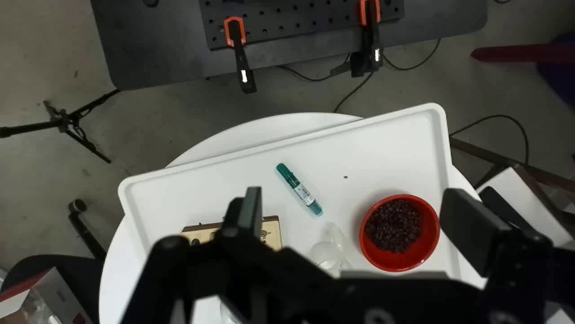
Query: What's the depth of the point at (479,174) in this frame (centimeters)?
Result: About 150 centimetres
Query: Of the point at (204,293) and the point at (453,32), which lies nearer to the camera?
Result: The point at (204,293)
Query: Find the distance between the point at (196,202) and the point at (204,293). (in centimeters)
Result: About 60 centimetres
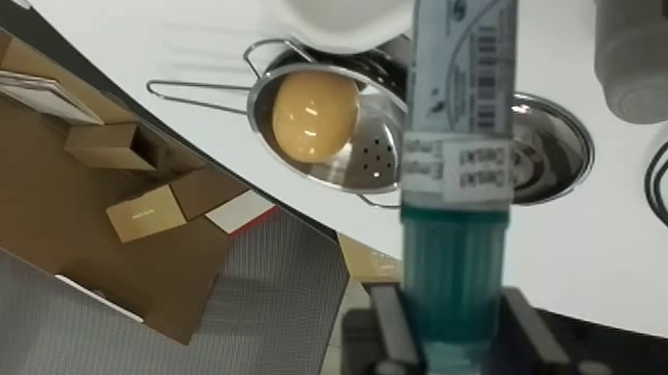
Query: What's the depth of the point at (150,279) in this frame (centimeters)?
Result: About 80 centimetres
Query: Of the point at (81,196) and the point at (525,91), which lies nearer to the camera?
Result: The point at (525,91)
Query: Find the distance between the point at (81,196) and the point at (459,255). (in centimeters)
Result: About 68 centimetres
